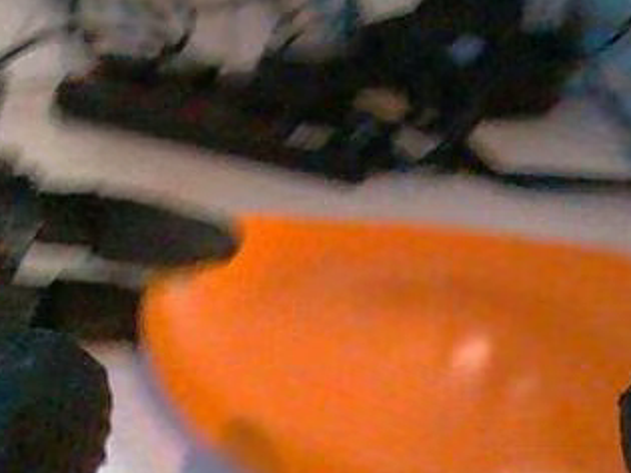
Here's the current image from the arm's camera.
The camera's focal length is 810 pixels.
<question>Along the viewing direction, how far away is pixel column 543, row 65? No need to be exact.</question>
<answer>~25 inches</answer>
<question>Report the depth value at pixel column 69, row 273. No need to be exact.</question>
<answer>~11 inches</answer>
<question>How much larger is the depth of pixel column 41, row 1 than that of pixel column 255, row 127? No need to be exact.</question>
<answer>~6 inches</answer>
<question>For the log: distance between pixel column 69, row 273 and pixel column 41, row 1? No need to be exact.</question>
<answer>~17 inches</answer>
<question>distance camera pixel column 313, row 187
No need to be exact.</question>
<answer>~20 inches</answer>
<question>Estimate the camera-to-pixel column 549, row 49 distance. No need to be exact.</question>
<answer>~25 inches</answer>
